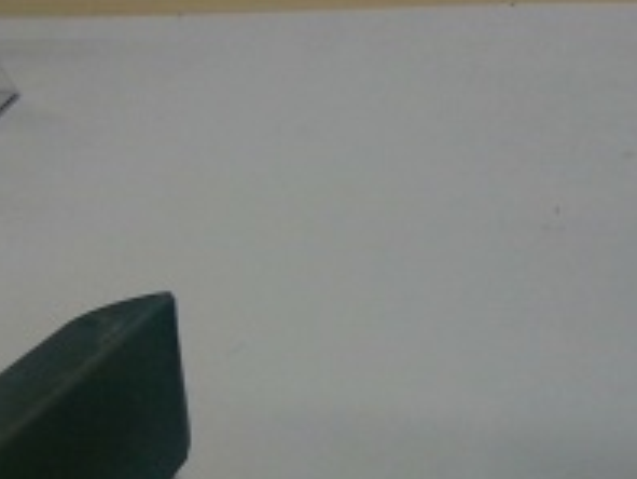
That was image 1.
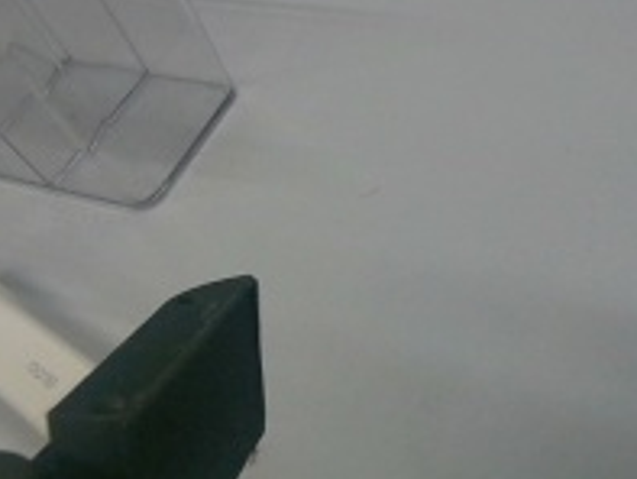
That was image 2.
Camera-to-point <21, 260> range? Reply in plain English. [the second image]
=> It's 24.4 cm away.
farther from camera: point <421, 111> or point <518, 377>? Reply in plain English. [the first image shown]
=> Point <421, 111> is deeper.
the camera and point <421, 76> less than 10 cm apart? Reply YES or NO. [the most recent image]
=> NO.
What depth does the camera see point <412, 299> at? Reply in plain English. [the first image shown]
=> It's 24.5 cm away.
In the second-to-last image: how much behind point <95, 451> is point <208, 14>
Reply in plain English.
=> 36.5 cm.
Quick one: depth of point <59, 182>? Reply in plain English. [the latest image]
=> I'd say 24.6 cm.
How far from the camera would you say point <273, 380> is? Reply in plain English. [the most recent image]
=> Somewhere near 18.6 cm.
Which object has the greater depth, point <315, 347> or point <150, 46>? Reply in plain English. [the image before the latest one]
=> It's point <150, 46>.
